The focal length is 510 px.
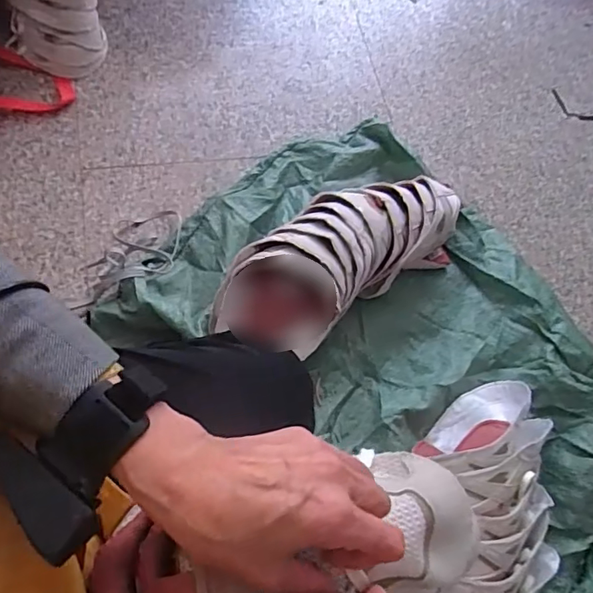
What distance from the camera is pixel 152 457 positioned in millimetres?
248

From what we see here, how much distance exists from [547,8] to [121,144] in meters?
0.888

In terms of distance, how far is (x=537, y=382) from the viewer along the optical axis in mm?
752

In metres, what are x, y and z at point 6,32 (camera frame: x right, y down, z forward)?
(-0.482, -0.440, 0.857)

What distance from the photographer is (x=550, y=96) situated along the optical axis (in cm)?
98.7

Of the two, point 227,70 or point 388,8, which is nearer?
point 227,70

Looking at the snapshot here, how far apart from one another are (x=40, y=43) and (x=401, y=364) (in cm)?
77.6

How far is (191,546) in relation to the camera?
25.3 cm

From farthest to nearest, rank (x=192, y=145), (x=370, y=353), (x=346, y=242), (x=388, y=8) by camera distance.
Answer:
(x=388, y=8) → (x=192, y=145) → (x=370, y=353) → (x=346, y=242)

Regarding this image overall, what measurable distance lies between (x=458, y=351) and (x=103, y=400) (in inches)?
24.92

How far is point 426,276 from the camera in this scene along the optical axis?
0.830m

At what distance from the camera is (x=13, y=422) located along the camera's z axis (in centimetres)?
26.4

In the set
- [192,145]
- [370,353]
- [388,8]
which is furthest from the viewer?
[388,8]

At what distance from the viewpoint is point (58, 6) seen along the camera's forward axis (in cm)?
81.1

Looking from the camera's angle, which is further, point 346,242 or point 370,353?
point 370,353

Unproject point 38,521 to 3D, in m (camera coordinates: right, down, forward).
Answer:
(-0.122, 0.106, 0.243)

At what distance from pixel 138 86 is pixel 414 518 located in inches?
32.46

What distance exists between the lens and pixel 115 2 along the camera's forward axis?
931mm

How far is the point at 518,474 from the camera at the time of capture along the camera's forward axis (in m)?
0.639

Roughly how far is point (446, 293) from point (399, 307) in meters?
0.086

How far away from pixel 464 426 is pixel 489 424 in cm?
3.4

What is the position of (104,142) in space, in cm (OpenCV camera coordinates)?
(-31.2, -25.1, 83.9)
